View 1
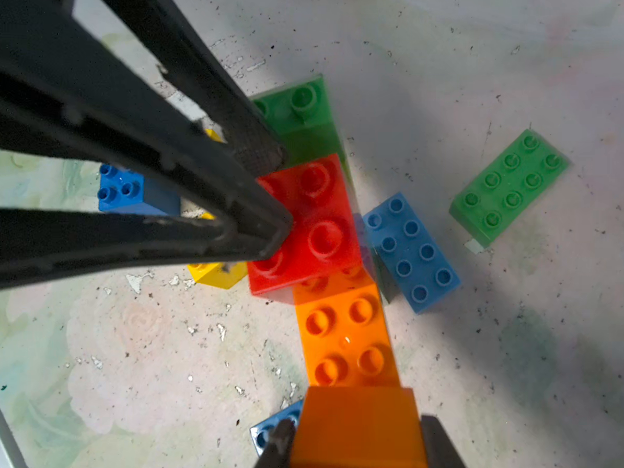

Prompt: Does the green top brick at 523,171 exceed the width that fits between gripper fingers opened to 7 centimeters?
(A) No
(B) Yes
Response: (A)

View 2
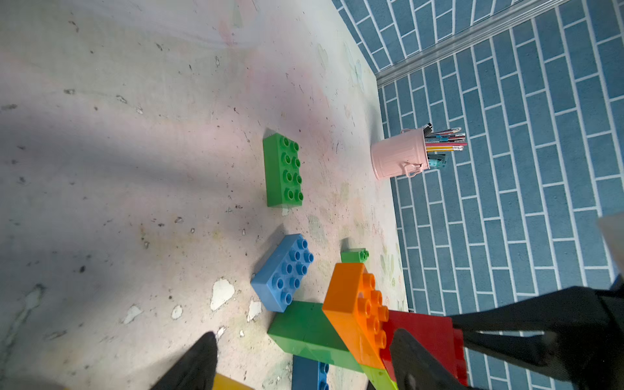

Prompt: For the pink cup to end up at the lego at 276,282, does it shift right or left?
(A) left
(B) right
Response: (A)

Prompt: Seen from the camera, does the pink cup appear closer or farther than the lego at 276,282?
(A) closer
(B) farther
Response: (B)

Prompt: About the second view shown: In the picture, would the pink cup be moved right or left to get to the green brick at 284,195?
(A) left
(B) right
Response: (A)

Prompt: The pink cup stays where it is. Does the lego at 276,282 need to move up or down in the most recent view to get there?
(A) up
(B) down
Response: (A)

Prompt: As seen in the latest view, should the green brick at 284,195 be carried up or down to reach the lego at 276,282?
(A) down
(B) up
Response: (A)

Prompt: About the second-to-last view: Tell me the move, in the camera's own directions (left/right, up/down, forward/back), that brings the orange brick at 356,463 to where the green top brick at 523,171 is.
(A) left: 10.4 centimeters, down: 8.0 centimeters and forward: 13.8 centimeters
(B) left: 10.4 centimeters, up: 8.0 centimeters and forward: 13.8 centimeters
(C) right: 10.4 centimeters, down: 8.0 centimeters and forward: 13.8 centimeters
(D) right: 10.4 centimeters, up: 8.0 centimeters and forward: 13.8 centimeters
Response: (D)

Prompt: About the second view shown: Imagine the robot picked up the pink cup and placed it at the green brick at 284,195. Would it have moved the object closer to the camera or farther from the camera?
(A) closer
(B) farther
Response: (A)

